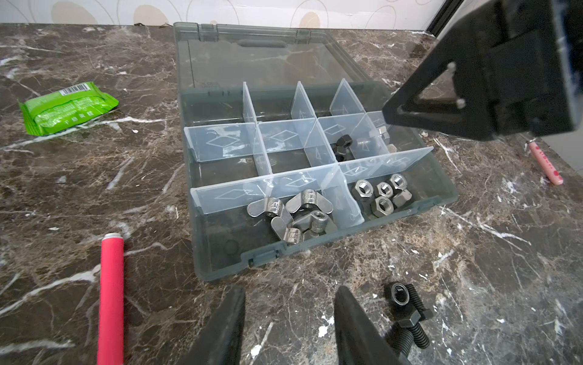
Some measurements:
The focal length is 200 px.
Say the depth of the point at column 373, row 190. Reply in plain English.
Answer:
Close to 28.1cm.
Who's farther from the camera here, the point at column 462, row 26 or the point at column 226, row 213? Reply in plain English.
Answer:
That would be the point at column 226, row 213.
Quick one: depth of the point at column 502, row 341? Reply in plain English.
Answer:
It's roughly 22.6cm from the lens.
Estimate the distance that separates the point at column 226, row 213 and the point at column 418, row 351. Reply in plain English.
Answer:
Close to 23.6cm.
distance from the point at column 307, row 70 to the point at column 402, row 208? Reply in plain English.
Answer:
Somewhere around 27.9cm.
